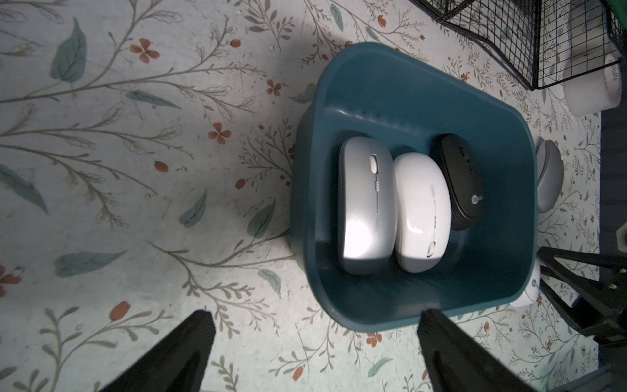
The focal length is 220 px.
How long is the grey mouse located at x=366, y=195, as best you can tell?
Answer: 0.11 m.
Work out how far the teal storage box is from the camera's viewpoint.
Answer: 0.18 m.
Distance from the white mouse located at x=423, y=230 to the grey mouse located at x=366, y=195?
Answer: 0.07 m.
